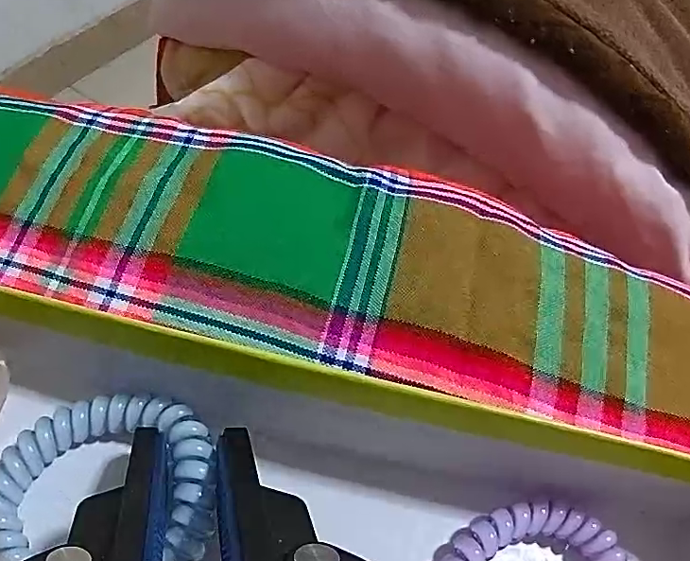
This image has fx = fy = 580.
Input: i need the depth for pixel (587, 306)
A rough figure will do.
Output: Approximately 0.16 metres
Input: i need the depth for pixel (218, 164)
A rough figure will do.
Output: Approximately 0.17 metres
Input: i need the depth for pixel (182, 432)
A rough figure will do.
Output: Approximately 0.12 metres
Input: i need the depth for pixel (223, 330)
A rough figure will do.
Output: Approximately 0.14 metres
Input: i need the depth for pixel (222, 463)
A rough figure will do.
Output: Approximately 0.10 metres
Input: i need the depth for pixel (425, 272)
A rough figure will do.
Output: Approximately 0.16 metres
